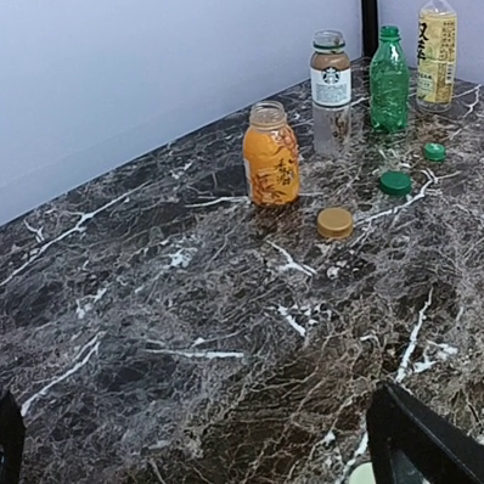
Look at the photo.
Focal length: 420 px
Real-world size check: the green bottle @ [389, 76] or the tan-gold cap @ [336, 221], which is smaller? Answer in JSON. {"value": "tan-gold cap"}
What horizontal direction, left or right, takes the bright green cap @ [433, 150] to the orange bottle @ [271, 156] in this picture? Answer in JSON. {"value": "left"}
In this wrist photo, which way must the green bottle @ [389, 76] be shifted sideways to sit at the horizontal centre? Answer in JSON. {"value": "left"}
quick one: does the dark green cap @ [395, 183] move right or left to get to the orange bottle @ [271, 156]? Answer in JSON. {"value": "left"}
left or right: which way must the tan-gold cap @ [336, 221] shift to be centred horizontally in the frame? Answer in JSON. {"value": "left"}
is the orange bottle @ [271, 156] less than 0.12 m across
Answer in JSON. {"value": true}
